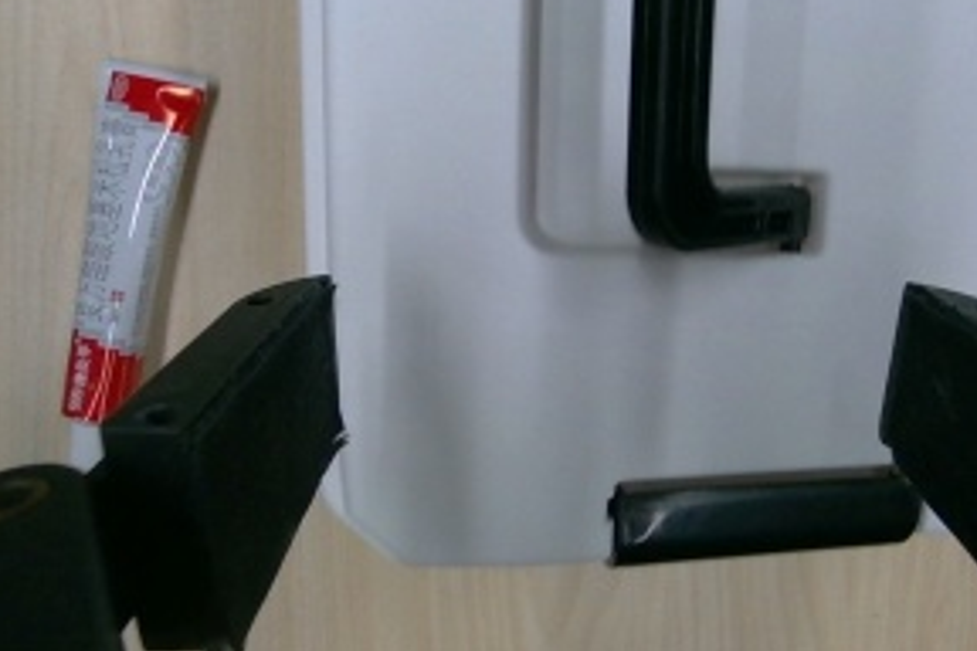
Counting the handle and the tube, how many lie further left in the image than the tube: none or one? none
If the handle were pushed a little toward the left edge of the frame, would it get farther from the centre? no
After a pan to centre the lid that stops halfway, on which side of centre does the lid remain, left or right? right
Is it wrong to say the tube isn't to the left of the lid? yes
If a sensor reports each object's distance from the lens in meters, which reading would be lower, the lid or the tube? the lid
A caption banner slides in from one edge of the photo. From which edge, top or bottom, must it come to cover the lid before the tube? top
